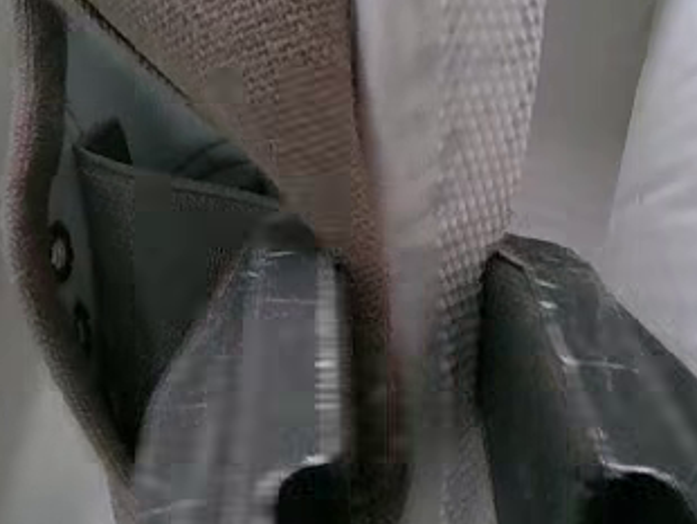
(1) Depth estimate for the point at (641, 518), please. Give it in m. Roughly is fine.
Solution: 0.06
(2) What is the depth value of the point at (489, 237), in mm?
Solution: 82
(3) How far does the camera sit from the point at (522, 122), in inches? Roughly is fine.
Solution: 3
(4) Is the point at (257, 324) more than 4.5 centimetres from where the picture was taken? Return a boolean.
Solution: true
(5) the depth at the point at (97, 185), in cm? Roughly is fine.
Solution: 12
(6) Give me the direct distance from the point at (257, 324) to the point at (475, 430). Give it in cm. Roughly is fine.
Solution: 3
